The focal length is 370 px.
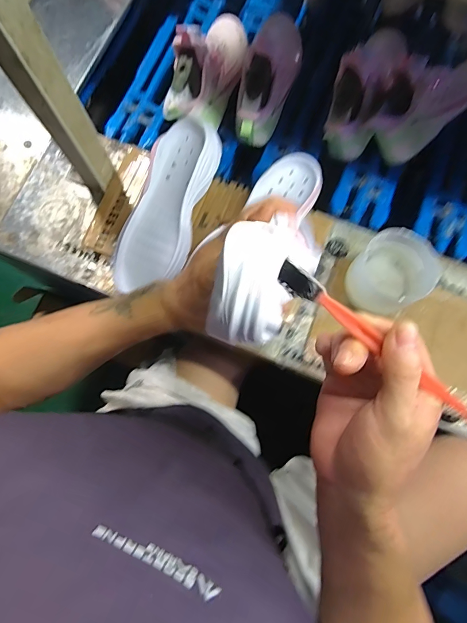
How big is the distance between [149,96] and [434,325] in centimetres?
61.3

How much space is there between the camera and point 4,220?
1.852 feet

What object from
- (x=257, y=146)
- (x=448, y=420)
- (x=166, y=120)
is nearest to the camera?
(x=448, y=420)

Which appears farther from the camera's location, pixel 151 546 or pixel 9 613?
pixel 151 546

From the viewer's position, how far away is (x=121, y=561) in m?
0.211

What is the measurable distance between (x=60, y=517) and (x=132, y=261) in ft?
1.155

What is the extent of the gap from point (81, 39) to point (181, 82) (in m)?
0.221

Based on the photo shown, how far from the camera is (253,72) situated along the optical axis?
56.6 centimetres

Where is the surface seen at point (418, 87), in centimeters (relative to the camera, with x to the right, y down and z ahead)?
(28.1, -34.1, 55.1)

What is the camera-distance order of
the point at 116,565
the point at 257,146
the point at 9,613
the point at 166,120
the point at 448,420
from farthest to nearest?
the point at 257,146, the point at 166,120, the point at 448,420, the point at 116,565, the point at 9,613

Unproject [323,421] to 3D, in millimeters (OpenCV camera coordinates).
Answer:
(66, 81, 272)

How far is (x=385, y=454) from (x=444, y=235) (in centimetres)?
47.6

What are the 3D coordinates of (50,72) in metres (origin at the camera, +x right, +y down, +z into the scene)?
(-0.189, -0.246, 0.381)

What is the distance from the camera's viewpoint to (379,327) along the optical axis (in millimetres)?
233

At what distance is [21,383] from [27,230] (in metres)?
0.297

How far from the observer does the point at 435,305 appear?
1.687 ft

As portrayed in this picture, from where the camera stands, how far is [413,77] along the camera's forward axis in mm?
556

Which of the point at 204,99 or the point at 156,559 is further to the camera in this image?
the point at 204,99

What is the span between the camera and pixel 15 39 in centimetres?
33.3

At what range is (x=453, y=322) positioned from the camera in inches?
20.14

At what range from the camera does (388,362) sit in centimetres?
22.6

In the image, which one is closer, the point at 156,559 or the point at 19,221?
the point at 156,559

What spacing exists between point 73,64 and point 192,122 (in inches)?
11.02
